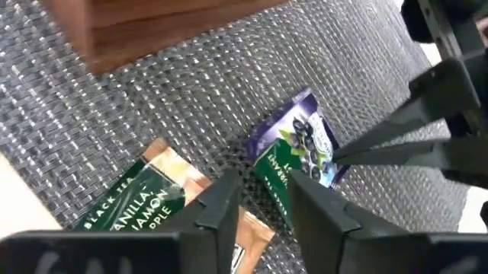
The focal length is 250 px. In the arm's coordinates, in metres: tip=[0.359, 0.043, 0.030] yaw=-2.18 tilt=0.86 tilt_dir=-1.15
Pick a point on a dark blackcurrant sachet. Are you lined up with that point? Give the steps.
Dark blackcurrant sachet: pixel (292, 143)
Going straight down, the gripper lands at: (242, 189)
Error right in the picture ≈ 0.029 m
Error up in the picture ≈ 0.028 m
Picture right, in the arm's axes = (cos(yaw), sin(yaw)) = (cos(-2.18), sin(-2.18)) = (-0.572, -0.820)
Picture up, in the arm's axes = (-sin(yaw), cos(yaw)) = (0.820, -0.572)
Move = error right * picture right + error up * picture up = 0.029 * (-0.572, -0.820) + 0.028 * (0.820, -0.572) = (0.006, -0.040) m
Goal = tip + move = (0.359, 0.043) + (0.006, -0.040) = (0.365, 0.003) m
Length of the move = sqrt(0.006^2 + (-0.040)^2) = 0.040 m
Lined up (within 0.02 m)? 0.040 >= 0.02, so no
